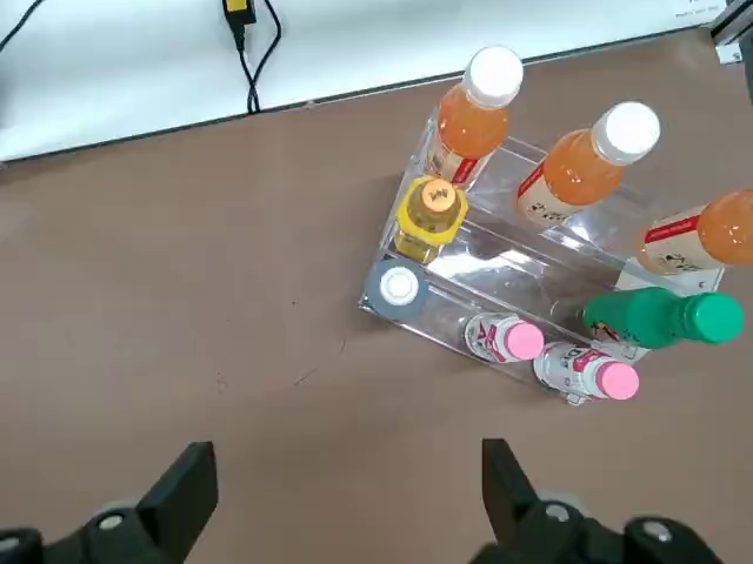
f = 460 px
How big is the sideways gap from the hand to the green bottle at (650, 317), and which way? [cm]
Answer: right 28.1 cm
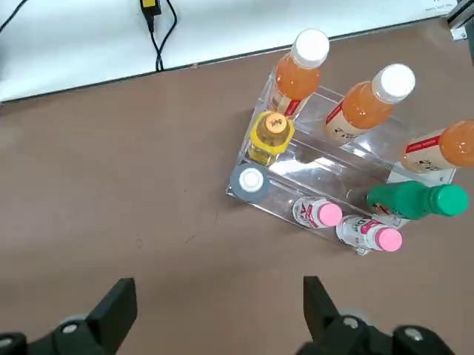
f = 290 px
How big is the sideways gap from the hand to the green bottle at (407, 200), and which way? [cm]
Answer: right 28.0 cm
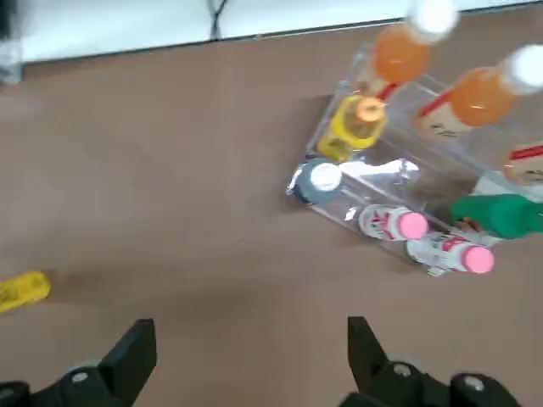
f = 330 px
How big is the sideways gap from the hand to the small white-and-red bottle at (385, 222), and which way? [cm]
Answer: right 18.8 cm
